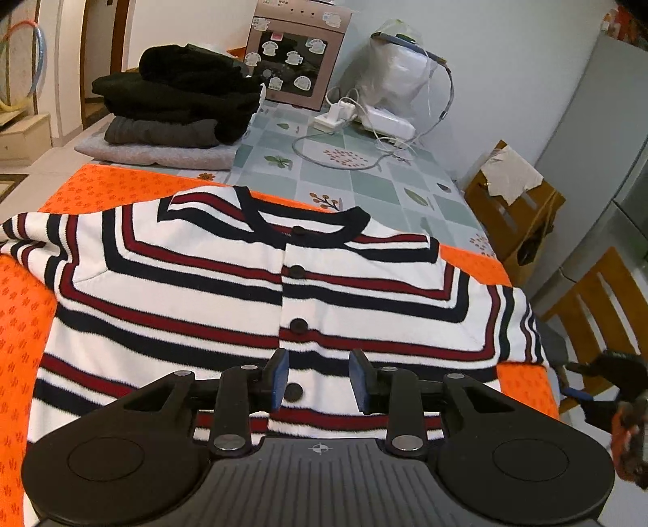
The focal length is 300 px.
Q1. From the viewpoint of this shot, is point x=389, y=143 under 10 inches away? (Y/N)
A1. N

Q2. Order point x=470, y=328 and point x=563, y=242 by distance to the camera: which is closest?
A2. point x=470, y=328

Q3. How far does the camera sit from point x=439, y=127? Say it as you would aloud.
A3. forty-one inches

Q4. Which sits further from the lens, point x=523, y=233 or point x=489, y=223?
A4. point x=489, y=223

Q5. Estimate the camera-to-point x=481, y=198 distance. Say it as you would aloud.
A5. forty-four inches

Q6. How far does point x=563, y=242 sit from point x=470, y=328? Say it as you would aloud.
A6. forty-one inches

